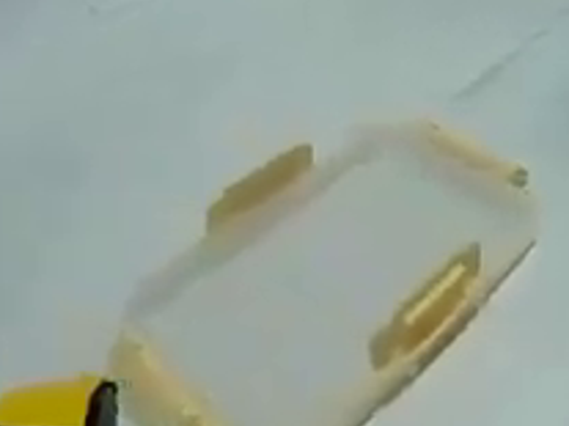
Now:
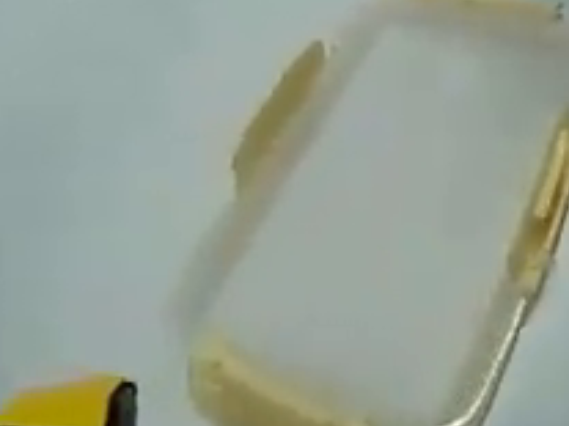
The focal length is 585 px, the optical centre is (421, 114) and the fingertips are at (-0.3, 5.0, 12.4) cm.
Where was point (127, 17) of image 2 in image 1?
[186, 77]
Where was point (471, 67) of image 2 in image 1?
[437, 203]
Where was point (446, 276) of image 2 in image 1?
[335, 348]
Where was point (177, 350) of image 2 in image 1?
[113, 332]
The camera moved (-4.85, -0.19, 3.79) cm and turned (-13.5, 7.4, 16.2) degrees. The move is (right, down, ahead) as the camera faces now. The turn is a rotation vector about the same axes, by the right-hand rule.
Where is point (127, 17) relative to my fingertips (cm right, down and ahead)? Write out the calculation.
Same point in image 1: (186, 77)
Lens distortion: too large to triangulate
Depth ~ 29.8 cm
Right of the camera ~ -16.6 cm
Down from the camera ~ -5.5 cm
Offset = (right, down, depth) - fingertips = (-16.6, -5.5, 29.8) - (-0.3, 5.0, 12.4) = (-16.3, -10.5, 17.4) cm
Between the fingers? no
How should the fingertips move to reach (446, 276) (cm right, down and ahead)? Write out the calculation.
Same point in image 1: (335, 348)
Lens distortion: noticeable, but triangulation still works here
With the camera's turn undone = (335, 348) rotated by (13.5, -7.4, -16.2) degrees = (313, 228)
Shift in x = 313 - 446 = -133 px
Pixels from centre = 313 - 421 = -108 px
Depth = (focal length * move right - pixels from centre * move ahead) / shift = (585 * (-4.85) - (-108) * 3.79) / (-133) = (-2837.25 - (-409.32)) / (-133) = -2427.93 / (-133) = 18.3 cm
Right of the camera = (x - centre x) * depth / focal length = (446 - 421) * 18.3 / 585 = 0.8 cm
Down from the camera = (y - centre y) * depth / focal length = (276 - 114) * 18.3 / 585 = 5.1 cm
Offset = (right, down, depth) - fingertips = (0.8, 5.1, 18.3) - (-0.3, 5.0, 12.4) = (1.1, 0.1, 5.9) cm
Between the fingers? no
